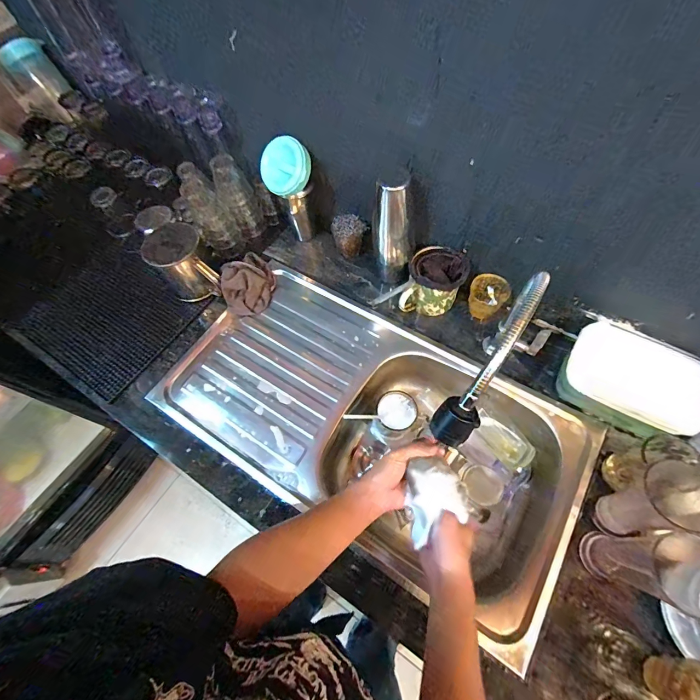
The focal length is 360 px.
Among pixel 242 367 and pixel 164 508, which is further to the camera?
pixel 164 508

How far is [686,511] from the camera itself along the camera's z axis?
0.479 meters

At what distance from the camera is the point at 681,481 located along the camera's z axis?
1.565 ft

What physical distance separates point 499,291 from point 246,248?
1.852ft

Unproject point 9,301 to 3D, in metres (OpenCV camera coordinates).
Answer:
(-1.027, -0.146, 1.077)

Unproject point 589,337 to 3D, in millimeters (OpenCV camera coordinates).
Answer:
(409, -22, 612)

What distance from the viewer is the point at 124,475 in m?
1.299

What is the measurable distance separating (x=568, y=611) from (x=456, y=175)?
0.675 meters

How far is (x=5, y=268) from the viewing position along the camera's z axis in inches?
39.95

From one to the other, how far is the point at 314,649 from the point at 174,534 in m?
1.229

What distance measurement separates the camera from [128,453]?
1.285 metres

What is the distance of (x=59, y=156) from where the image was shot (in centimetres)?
87.9

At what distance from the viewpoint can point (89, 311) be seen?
806mm

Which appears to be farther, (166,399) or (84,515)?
(84,515)

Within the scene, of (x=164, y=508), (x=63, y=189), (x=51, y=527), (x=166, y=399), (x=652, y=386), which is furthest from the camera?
(x=164, y=508)

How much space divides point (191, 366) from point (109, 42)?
72.3cm

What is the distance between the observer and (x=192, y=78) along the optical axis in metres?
0.751

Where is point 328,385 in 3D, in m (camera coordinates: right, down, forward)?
(-0.041, 0.069, 0.693)

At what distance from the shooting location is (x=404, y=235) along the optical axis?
668mm

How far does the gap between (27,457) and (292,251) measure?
103.8 centimetres

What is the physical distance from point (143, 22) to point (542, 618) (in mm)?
1256

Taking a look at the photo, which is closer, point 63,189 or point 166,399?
point 166,399

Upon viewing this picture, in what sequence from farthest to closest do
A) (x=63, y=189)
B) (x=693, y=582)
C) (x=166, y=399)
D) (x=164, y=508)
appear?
1. (x=164, y=508)
2. (x=63, y=189)
3. (x=166, y=399)
4. (x=693, y=582)
